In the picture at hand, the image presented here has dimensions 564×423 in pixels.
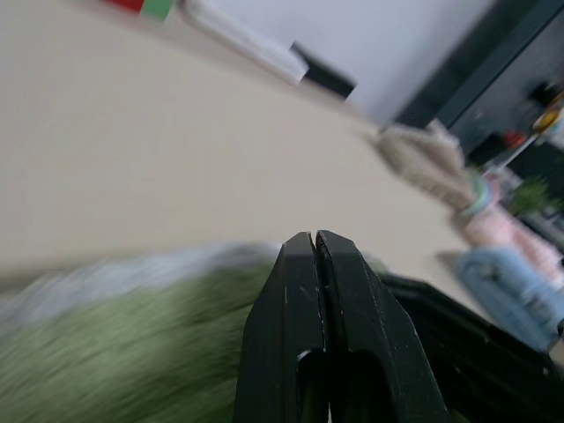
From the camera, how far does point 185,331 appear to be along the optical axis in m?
0.083

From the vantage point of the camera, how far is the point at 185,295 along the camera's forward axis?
90 mm

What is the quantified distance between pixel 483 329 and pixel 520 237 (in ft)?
1.495

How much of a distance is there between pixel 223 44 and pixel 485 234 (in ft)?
1.474

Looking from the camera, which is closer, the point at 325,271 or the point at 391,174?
the point at 325,271

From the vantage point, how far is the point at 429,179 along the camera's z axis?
1.723 feet

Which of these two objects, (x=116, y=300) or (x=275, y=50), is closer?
(x=116, y=300)

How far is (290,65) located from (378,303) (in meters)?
0.538

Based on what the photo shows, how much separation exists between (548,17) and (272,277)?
119.1cm

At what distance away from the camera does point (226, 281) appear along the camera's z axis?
102mm

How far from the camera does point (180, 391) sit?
7.5 cm

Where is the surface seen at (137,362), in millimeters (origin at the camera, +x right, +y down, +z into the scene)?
(-31, 32, 74)

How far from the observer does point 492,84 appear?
38.40 inches

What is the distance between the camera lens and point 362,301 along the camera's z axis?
66mm

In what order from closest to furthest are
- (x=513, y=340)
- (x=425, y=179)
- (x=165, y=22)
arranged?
(x=513, y=340)
(x=165, y=22)
(x=425, y=179)

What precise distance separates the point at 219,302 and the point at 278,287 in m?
0.031

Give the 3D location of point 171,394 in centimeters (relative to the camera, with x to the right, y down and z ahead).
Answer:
(-2.4, 3.9, 7.4)

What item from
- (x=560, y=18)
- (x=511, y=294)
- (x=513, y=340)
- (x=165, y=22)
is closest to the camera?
(x=513, y=340)

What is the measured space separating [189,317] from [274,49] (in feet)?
1.721

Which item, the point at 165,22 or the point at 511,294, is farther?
the point at 165,22

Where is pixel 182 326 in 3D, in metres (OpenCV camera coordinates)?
(-0.024, 0.027, 0.084)

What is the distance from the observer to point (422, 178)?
520mm

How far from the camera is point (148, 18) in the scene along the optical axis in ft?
1.230
